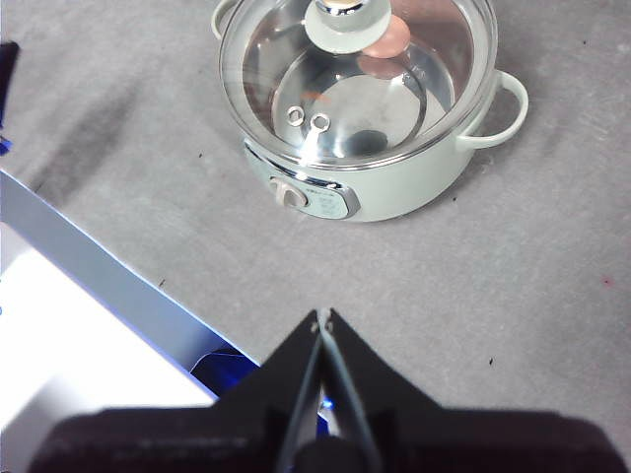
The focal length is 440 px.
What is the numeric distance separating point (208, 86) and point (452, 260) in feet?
1.219

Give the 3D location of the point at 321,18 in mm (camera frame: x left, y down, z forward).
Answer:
(1, -171, 352)

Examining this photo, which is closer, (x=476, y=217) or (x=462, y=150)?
(x=462, y=150)

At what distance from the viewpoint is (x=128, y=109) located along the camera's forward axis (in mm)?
578

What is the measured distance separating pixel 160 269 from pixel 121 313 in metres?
0.068

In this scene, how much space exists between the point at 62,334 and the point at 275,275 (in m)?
0.241

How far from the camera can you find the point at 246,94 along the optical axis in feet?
1.343

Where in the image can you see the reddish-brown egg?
(385,40)

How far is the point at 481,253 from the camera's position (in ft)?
1.460

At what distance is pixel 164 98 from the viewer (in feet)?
1.885

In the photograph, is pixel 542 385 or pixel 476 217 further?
pixel 476 217

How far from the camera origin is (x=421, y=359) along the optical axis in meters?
0.422

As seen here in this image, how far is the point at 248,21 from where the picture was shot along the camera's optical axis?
0.427 m

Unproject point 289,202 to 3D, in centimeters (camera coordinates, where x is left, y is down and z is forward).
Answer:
(3.1, -3.0, 41.1)

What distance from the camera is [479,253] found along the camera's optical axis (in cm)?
44.5

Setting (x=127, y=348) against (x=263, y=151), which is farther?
(x=127, y=348)

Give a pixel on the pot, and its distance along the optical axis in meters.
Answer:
(394, 186), 0.379 meters

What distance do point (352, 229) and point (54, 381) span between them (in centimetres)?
35.2

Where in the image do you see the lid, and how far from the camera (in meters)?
[355, 80], 0.502 meters

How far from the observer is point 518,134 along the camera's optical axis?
0.480 metres
